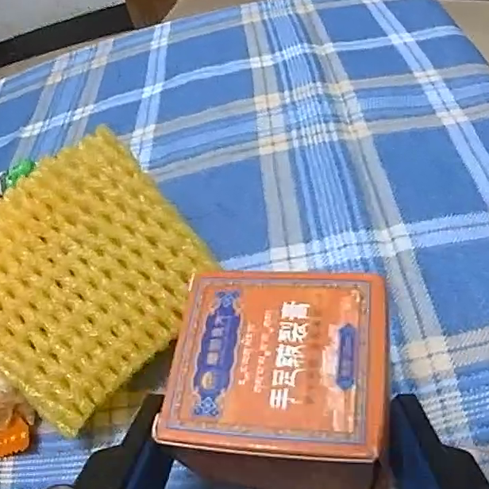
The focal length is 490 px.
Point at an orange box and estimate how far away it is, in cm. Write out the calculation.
Pixel: (279, 369)
Edges: (171, 374), (387, 386)
Size in pixels = √((387 − 171)² + (386 − 374)²) = 216 px
True size ≈ 4.8 cm
Depth = focal length × true size / size in pixels = 490 × 4.8 / 216 = 10.9 cm
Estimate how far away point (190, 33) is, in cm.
31.1
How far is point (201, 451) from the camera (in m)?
0.10
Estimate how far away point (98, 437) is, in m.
0.15
